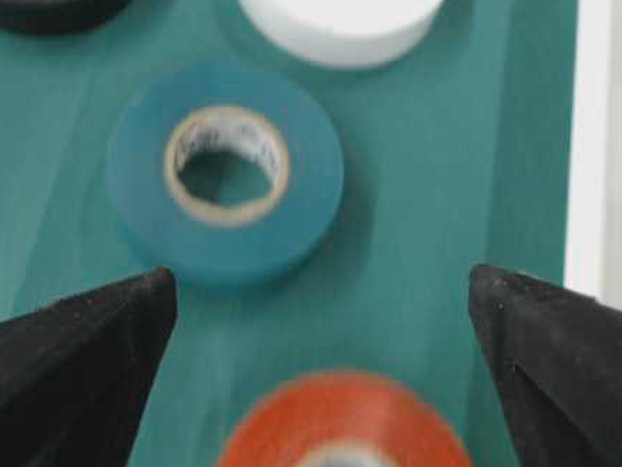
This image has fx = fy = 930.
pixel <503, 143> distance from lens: 12.5 inches.
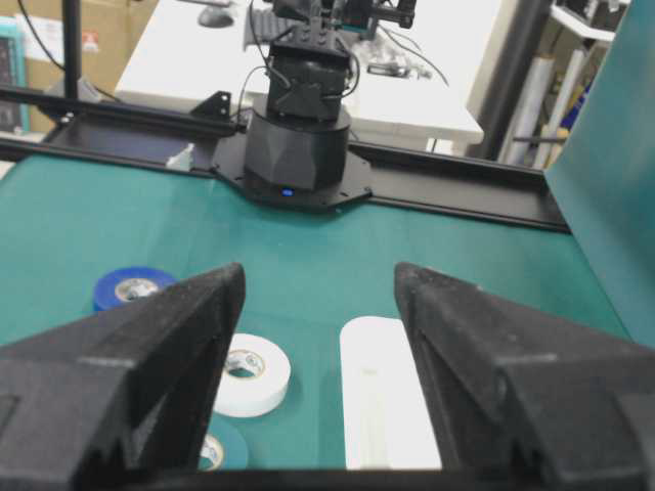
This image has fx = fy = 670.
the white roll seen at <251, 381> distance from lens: 20.1 inches.
